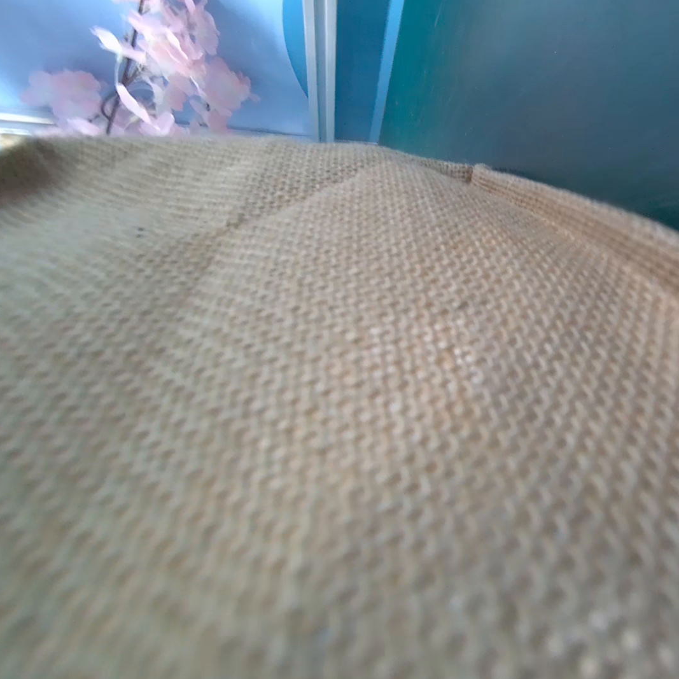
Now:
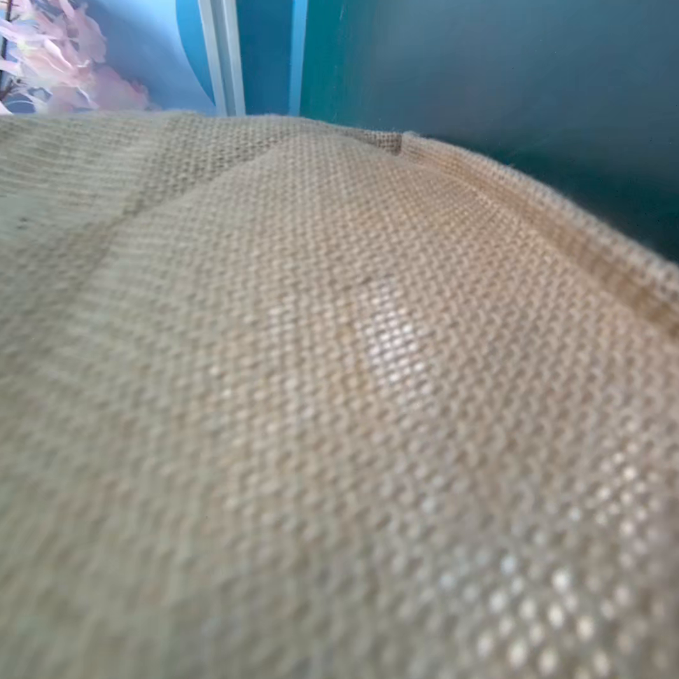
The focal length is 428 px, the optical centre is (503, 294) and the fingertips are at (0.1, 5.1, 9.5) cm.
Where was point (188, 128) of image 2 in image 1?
[284, 152]
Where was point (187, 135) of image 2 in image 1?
[283, 157]
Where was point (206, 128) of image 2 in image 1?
[300, 152]
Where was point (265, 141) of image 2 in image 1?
[353, 166]
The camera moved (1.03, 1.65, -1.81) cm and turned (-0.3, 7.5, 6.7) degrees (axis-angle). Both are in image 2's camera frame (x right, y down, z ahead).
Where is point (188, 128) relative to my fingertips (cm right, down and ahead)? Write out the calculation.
In image 1: (284, 152)
Lens distortion: small
Without the rotation = (284, 152) rotated by (0.3, -7.5, -6.7) degrees = (190, 170)
Disparity in y = 170 − 128 = 42 px
Pixels from centre = 170 − 294 = -124 px
Depth = (focal length × move down − pixels from centre × move ahead) / disparity = (428 × 1.65 − (-124) × (-1.81)) / 42 = (706.2 − 224.44) / 42 = 481.76 / 42 = 11.5 cm
Right of the camera ≈ -8.5 cm
Down from the camera ≈ -4.1 cm
From the fingertips = (right, down, depth) − fingertips = (-8.5, -4.1, 11.5) − (0.1, 5.1, 9.5) = (-8.6, -9.2, 2.0) cm
Between the fingers? no
